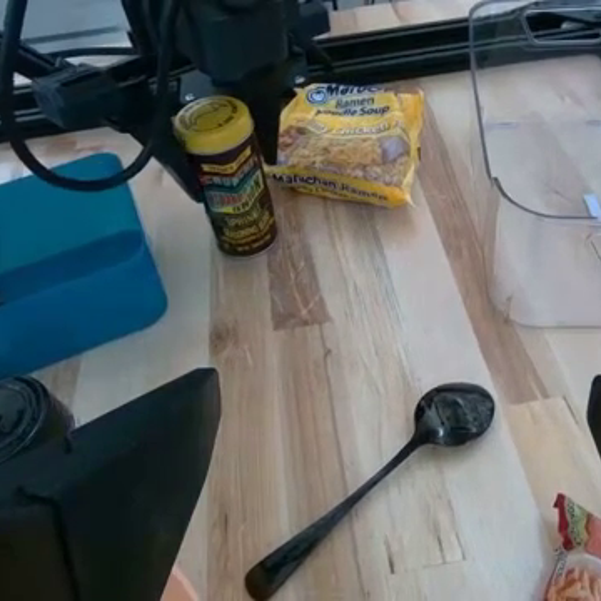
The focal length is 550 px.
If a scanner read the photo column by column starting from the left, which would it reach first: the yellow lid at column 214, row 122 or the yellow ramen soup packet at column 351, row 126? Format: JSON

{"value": "the yellow lid"}

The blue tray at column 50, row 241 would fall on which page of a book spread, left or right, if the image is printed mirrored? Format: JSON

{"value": "right"}

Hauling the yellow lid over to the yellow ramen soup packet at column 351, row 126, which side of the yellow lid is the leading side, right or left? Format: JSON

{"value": "right"}

